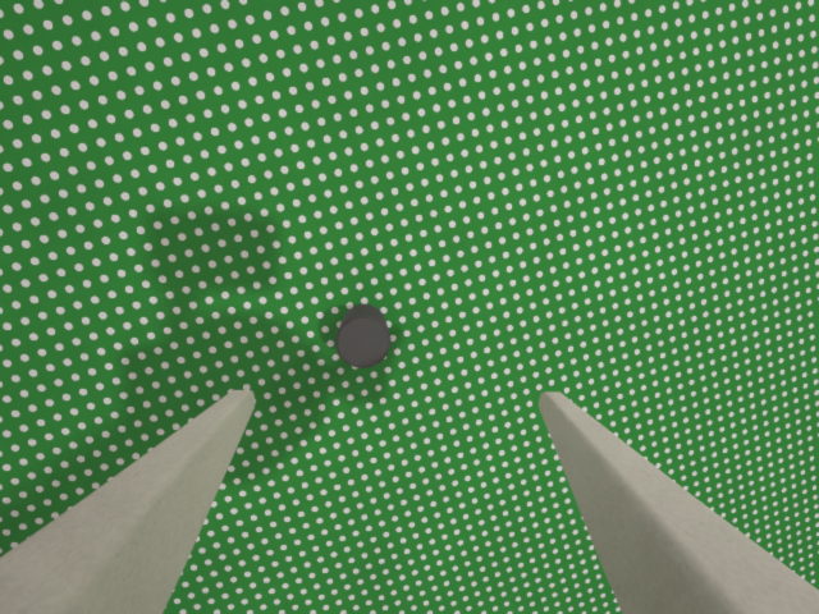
gripper lateral delta to the point at (508, 110) (meters): right 0.064
forward gap from the gripper tips along the approach axis to the point at (508, 110) (meters): 0.145
in-plane offset from the gripper axis to the point at (8, 145) (meters): left 0.195 and up 0.068
the cylinder at (362, 337) side-to-side offset from the gripper axis (meters): left 0.018
Image vertical correction to aim the gripper at the point at (508, 110): up
the point at (808, 397) lateral displacement from the gripper axis (meters): right 0.311
